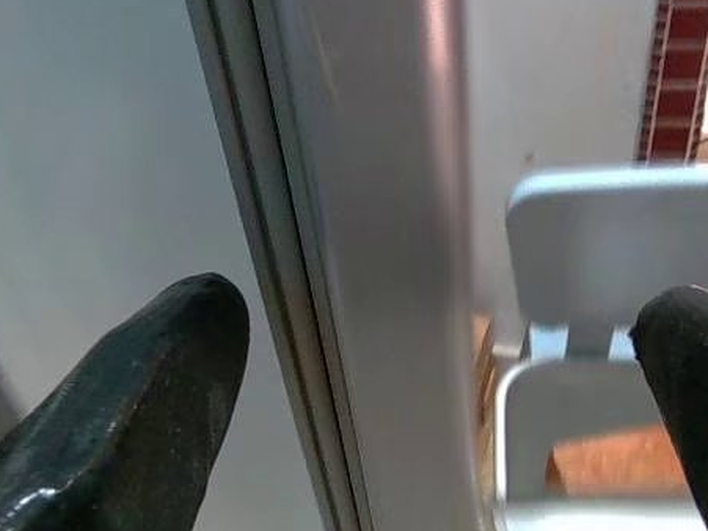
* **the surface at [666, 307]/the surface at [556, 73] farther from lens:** the surface at [556, 73]
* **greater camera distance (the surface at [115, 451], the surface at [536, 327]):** the surface at [536, 327]
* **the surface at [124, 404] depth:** 6.5 cm
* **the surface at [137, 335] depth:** 7.7 cm
